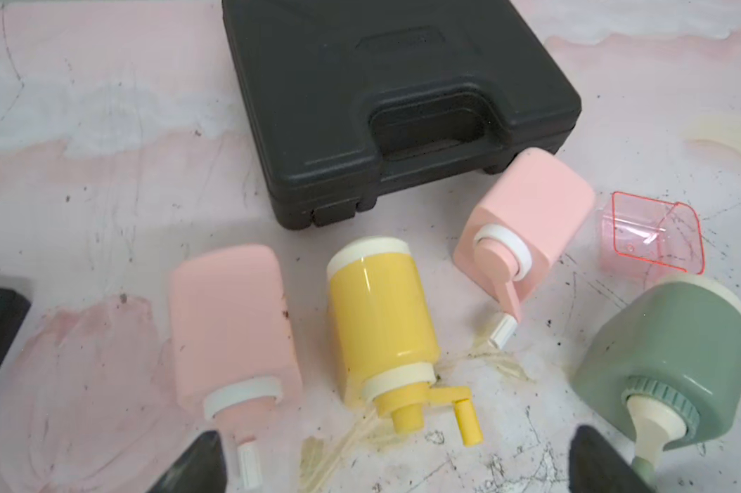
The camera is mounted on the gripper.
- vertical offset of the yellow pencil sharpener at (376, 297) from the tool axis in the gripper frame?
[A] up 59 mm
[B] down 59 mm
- [B] down 59 mm
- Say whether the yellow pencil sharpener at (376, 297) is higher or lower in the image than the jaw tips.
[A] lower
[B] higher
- [B] higher
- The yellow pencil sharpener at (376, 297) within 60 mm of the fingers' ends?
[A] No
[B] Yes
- [A] No
